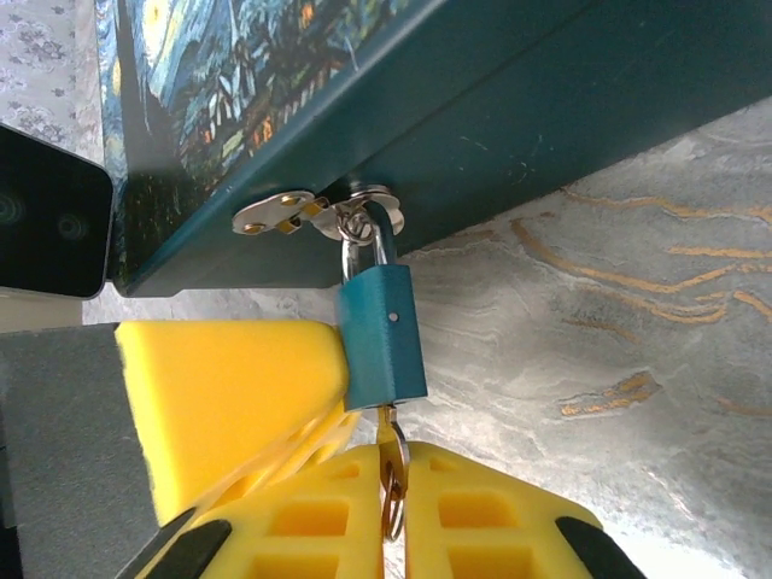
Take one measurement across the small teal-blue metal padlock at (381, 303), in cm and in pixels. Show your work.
Real size: about 1.5 cm
Endpoints: (337, 308), (413, 301)
Size in the image = sqrt((413 - 337)^2 + (308 - 301)^2) = 76 px
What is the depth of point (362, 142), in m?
0.077
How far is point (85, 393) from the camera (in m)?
0.078
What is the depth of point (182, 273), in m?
0.127
